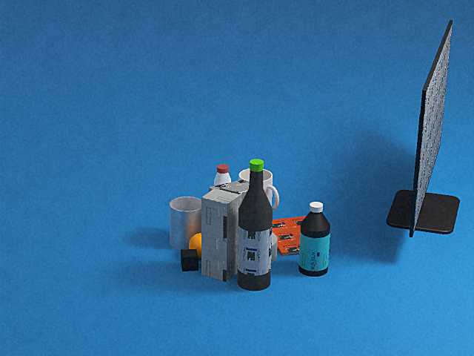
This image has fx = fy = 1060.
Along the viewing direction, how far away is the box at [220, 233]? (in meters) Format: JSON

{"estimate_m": 2.38}

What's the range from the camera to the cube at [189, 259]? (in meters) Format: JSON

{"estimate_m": 2.46}

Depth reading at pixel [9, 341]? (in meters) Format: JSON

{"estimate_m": 2.19}

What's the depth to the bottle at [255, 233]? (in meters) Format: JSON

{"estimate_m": 2.33}

